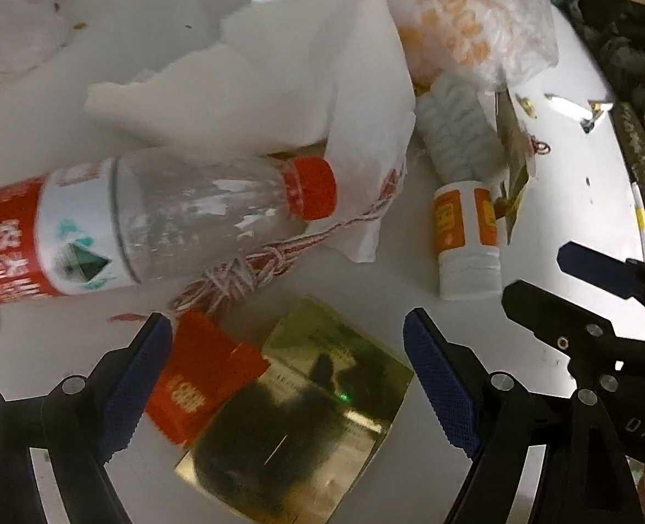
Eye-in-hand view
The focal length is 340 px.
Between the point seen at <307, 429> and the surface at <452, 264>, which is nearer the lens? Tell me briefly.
The closer one is the point seen at <307, 429>.
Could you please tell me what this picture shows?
It shows a white surface scattered with assorted packaging and litter-like items, with black gripper jaws reaching in from the edges.
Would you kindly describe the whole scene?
A mix of items lies on a white surface, including a clear plastic bottle on its side, a bundle of red and white string, a small red packet and a shiny gold piece of packaging. White crumpled material and a clear plastic bag with orange markings are towards the top, and a small white container with an orange label is to the right of the middle. Black gripper parts with dark blue textured pads appear at the lower left and on the right.
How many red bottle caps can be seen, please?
Just one.
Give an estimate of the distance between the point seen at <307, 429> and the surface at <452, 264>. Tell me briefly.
The distance is about 120 millimetres.
